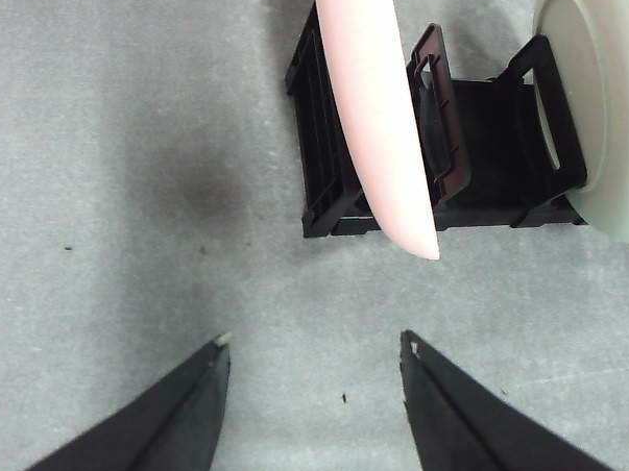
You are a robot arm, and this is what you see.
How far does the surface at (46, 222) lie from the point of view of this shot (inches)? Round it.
11 inches
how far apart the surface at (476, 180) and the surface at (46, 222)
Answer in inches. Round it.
11 inches
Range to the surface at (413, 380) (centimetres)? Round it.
11 centimetres
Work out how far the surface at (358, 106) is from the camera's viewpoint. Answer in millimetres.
174 millimetres
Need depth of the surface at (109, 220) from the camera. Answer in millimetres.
281 millimetres
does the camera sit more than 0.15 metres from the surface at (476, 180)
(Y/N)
Y
